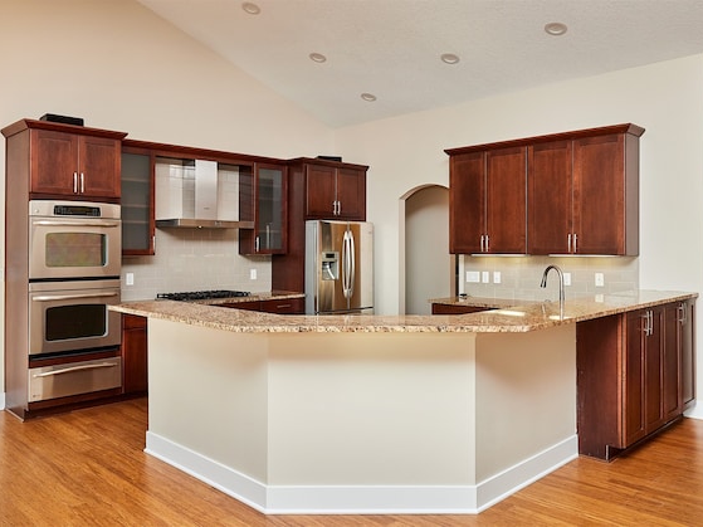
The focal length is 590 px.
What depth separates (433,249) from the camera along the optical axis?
807 cm

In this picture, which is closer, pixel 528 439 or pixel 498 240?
pixel 528 439

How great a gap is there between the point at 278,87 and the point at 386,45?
184 cm

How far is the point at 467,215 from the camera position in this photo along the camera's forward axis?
5.57m

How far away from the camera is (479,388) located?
2.91 m

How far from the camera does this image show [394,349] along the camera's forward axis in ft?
9.55

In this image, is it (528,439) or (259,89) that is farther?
(259,89)

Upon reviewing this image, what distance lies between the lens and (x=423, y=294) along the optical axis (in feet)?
26.8

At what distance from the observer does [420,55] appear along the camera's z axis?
529cm

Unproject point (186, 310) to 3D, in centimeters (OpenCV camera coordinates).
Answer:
(-94, 26, 337)

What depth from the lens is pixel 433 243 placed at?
8.06 meters

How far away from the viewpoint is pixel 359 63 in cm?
568

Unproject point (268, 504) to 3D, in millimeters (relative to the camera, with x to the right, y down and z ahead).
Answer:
(-407, 1185, 2903)

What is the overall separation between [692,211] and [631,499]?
2567 mm

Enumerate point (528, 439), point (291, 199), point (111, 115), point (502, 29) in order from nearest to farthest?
1. point (528, 439)
2. point (502, 29)
3. point (111, 115)
4. point (291, 199)

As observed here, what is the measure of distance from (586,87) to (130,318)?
4.48 meters

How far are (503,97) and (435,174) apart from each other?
3.53 feet

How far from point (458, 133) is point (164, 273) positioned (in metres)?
3.30

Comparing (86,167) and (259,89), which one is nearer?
(86,167)

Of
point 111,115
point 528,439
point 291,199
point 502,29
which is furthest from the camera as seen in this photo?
point 291,199

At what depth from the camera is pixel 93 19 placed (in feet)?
17.8

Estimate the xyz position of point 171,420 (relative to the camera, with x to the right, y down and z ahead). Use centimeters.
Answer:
(-110, 96, 363)

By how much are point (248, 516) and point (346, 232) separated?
13.0 feet
